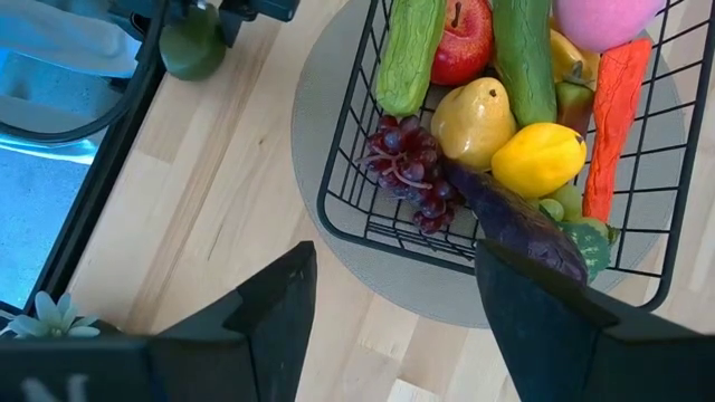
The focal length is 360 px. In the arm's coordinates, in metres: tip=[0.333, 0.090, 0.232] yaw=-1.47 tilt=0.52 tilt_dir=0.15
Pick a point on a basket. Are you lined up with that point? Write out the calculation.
Basket: at (363, 217)
Spot straight below the gripper: (373, 258)
Gap right in the picture ~ -0.010 m
Gap up in the picture ~ 0.039 m
Picture right, in the arm's axes = (cos(yaw), sin(yaw)) = (cos(-1.47), sin(-1.47)) = (0.101, -0.995)
Picture up, in the arm's axes = (-sin(yaw), cos(yaw)) = (0.995, 0.101)
Move = gap right * picture right + gap up * picture up = -0.010 * (0.101, -0.995) + 0.039 * (0.995, 0.101) = (0.038, 0.014) m
New position = tip + move = (0.333, 0.090) + (0.038, 0.014) = (0.371, 0.104) m
Length of the move = sqrt(0.038**2 + 0.014**2) = 0.040 m
Lined up (within 0.02 m)? 0.040 >= 0.02, so no
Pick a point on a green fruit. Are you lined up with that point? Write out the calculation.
Green fruit: at (403, 83)
Spot straight below the gripper: (373, 258)
Gap right in the picture ~ 0.020 m
Gap up in the picture ~ 0.130 m
Picture right, in the arm's axes = (cos(yaw), sin(yaw)) = (cos(-1.47), sin(-1.47)) = (0.101, -0.995)
Picture up, in the arm's axes = (-sin(yaw), cos(yaw)) = (0.995, 0.101)
Move = gap right * picture right + gap up * picture up = 0.020 * (0.101, -0.995) + 0.130 * (0.995, 0.101) = (0.131, -0.007) m
New position = tip + move = (0.333, 0.090) + (0.131, -0.007) = (0.464, 0.083) m
Length of the move = sqrt(0.131**2 + (-0.007)**2) = 0.131 m
Lined up (within 0.02 m)? 0.131 >= 0.02, so no
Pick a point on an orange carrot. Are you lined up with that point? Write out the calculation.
Orange carrot: at (623, 60)
Spot straight below the gripper: (373, 258)
Gap right in the picture ~ 0.184 m
Gap up in the picture ~ 0.145 m
Picture right, in the arm's axes = (cos(yaw), sin(yaw)) = (cos(-1.47), sin(-1.47)) = (0.101, -0.995)
Picture up, in the arm's axes = (-sin(yaw), cos(yaw)) = (0.995, 0.101)
Move = gap right * picture right + gap up * picture up = 0.184 * (0.101, -0.995) + 0.145 * (0.995, 0.101) = (0.163, -0.168) m
New position = tip + move = (0.333, 0.090) + (0.163, -0.168) = (0.496, -0.078) m
Length of the move = sqrt(0.163**2 + (-0.168)**2) = 0.234 m
Lined up (within 0.02 m)? 0.234 >= 0.02, so no
